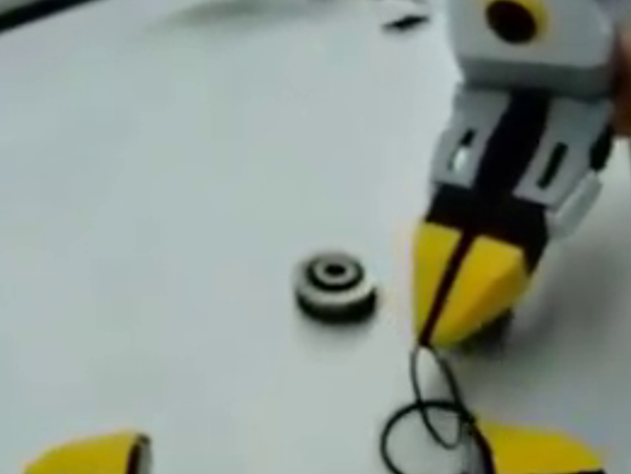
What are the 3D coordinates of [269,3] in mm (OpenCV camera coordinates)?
(-83, -430, 878)

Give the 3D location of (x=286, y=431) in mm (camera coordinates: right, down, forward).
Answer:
(-12, 83, 207)

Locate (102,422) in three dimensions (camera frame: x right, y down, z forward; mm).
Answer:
(-94, 84, 206)

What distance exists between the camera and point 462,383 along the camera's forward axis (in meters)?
0.226

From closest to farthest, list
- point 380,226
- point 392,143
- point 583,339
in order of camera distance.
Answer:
point 583,339, point 380,226, point 392,143

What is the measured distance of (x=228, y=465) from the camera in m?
0.193

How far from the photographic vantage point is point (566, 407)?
209 millimetres

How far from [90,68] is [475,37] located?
1.932 ft

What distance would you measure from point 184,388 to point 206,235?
0.120 m

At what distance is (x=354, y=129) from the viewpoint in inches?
17.60

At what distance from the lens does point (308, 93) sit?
20.61 inches

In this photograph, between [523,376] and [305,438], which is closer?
[305,438]

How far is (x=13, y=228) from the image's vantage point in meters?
0.328

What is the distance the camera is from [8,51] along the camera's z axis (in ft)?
2.566

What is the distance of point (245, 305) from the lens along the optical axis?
0.270 m

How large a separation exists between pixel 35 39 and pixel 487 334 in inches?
38.13

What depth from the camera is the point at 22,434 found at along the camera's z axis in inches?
7.71

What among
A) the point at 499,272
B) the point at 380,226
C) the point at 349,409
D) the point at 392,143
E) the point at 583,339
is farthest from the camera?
the point at 392,143

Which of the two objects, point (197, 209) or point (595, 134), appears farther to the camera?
point (197, 209)

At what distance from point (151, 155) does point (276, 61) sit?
27.2 cm

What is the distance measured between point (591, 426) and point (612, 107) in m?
0.145

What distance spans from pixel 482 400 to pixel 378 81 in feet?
1.365

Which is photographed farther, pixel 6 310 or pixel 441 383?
pixel 6 310
